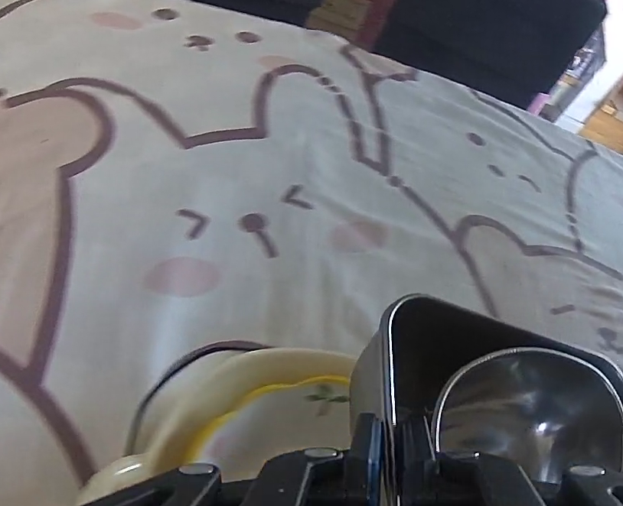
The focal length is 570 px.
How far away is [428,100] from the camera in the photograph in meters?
0.615

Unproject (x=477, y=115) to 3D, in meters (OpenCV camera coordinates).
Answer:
(0.191, -0.164, 0.639)

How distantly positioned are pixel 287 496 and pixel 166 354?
257 millimetres

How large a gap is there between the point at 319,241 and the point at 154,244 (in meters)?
0.123

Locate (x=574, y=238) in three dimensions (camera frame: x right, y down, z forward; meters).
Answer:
(0.276, -0.019, 0.561)

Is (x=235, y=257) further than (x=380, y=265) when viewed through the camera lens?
No

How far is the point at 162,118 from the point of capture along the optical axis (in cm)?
44.6

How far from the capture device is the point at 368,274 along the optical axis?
0.423 m

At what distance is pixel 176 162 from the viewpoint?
0.423 meters

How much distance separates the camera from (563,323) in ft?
1.538

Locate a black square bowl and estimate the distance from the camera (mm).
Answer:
[420, 349], 194 mm

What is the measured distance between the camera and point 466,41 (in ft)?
3.586

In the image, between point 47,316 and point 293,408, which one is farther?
point 47,316

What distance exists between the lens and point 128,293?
13.43 inches

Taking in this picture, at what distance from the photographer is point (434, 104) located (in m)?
0.615

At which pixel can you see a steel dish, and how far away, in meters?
[520, 410], 0.193 meters

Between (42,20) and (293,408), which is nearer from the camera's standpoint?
(293,408)

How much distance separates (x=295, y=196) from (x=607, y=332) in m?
0.315

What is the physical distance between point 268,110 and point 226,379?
0.302 m
